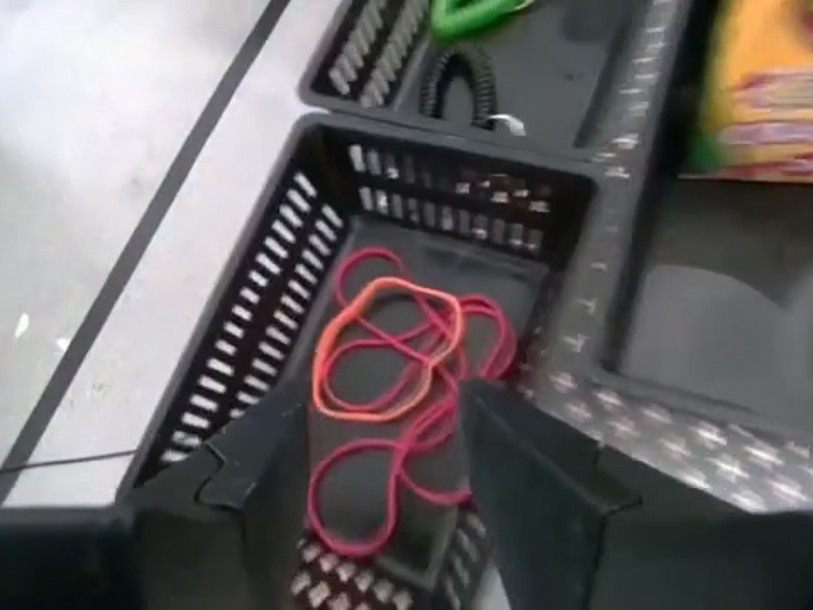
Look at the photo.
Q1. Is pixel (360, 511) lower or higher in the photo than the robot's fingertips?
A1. Lower.

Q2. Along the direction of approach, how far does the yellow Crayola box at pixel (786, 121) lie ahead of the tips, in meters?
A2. 0.079 meters forward.

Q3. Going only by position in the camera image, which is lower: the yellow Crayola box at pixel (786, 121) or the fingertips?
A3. The fingertips.

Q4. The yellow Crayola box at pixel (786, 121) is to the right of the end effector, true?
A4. yes

